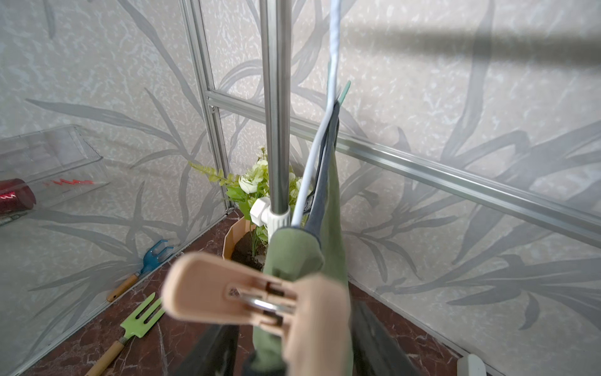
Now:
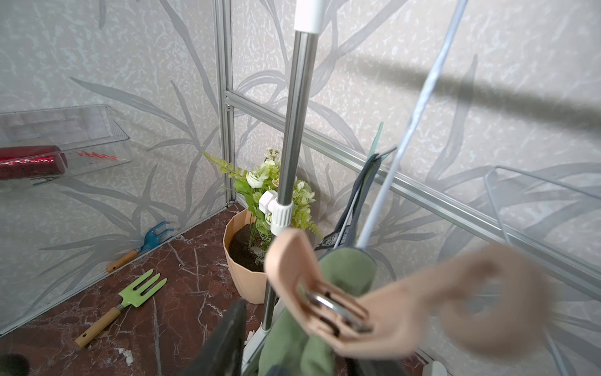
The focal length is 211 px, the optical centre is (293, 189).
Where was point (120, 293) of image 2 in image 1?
[122, 324]
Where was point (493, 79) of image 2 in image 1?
[516, 23]
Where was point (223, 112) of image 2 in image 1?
[208, 115]
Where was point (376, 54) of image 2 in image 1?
[368, 20]
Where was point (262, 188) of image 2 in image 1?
[257, 192]
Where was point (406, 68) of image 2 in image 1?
[405, 30]
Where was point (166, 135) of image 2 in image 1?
[149, 149]
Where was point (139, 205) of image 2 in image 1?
[132, 227]
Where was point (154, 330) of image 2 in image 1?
[161, 360]
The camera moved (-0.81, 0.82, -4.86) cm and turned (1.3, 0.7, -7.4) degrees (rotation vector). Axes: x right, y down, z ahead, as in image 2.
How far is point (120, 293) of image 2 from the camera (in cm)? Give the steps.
Same point in image 1: (122, 324)
Lens distortion: small, but non-square pixels can throw off triangulation
Depth ≈ 53.5 cm
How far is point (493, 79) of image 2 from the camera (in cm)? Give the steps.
Same point in image 1: (516, 23)
Lens distortion: small, but non-square pixels can throw off triangulation
Depth ≈ 30.2 cm
